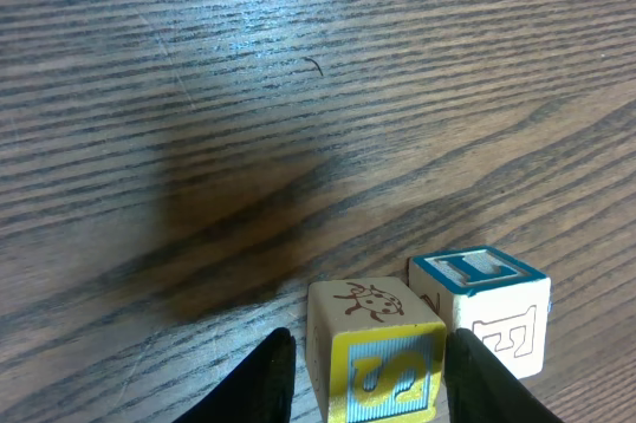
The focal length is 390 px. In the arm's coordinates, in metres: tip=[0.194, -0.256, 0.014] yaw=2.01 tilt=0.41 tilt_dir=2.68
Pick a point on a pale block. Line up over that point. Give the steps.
Pale block: pixel (486, 291)
Where the gripper would land: (364, 349)
Offset right in the picture ≈ 0.032 m
Offset up in the picture ≈ 0.014 m
Picture right, in the arm's axes = (cos(yaw), sin(yaw)) = (cos(2.01), sin(2.01)) = (-0.425, 0.905)
Picture up, in the arm's axes = (-sin(yaw), cos(yaw)) = (-0.905, -0.425)
Move = offset right * picture right + offset up * picture up = 0.032 * (-0.425, 0.905) + 0.014 * (-0.905, -0.425) = (-0.026, 0.023) m
Goal = tip + move = (0.194, -0.256) + (-0.026, 0.023) = (0.168, -0.233) m
Distance to move = sqrt((-0.026)^2 + 0.023^2) = 0.035 m
Lined up already (within 0.02 m)? 0.035 >= 0.02, so no
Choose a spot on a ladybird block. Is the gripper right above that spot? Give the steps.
Ladybird block: pixel (375, 331)
Where the gripper would land: (364, 349)
Offset right in the picture ≈ 0.001 m
Offset up in the picture ≈ 0.009 m
Picture right, in the arm's axes = (cos(yaw), sin(yaw)) = (cos(2.01), sin(2.01)) = (-0.425, 0.905)
Picture up, in the arm's axes = (-sin(yaw), cos(yaw)) = (-0.905, -0.425)
Move = offset right * picture right + offset up * picture up = 0.001 * (-0.425, 0.905) + 0.009 * (-0.905, -0.425) = (-0.009, -0.003) m
Goal = tip + move = (0.194, -0.256) + (-0.009, -0.003) = (0.185, -0.259) m
Distance to move = sqrt((-0.009)^2 + (-0.003)^2) = 0.009 m
Lined up (within 0.02 m)? 0.009 < 0.02, so yes
